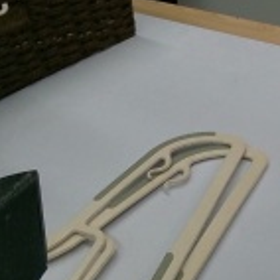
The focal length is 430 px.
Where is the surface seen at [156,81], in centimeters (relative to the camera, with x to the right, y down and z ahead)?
(2.0, -6.3, 47.0)

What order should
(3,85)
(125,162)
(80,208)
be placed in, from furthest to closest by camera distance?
1. (3,85)
2. (125,162)
3. (80,208)

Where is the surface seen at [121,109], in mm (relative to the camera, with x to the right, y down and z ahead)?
(-17, -30, 436)

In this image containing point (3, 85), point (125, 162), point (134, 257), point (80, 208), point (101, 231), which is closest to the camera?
point (134, 257)

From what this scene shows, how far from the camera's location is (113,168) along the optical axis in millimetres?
363

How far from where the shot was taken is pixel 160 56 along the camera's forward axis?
1.715 feet

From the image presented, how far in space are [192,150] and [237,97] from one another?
0.097 m

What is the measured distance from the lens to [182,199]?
1.047ft

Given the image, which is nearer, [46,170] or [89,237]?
[89,237]

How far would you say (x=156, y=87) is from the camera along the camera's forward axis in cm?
46.0

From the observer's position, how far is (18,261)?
8.5cm

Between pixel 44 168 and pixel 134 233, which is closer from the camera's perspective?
pixel 134 233

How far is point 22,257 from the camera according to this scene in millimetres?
87

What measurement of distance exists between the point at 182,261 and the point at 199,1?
1623 millimetres

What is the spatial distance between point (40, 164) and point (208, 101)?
0.169 meters

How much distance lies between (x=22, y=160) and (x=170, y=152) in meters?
0.132

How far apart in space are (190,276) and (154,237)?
4.5cm

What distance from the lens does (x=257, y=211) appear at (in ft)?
0.972

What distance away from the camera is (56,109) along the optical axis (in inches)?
17.85

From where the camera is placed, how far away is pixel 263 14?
1.601 metres

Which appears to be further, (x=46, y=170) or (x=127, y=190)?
(x=46, y=170)

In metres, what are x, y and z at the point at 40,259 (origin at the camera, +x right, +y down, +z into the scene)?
(-0.021, 0.026, 0.095)

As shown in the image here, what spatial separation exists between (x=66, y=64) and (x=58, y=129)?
0.415ft
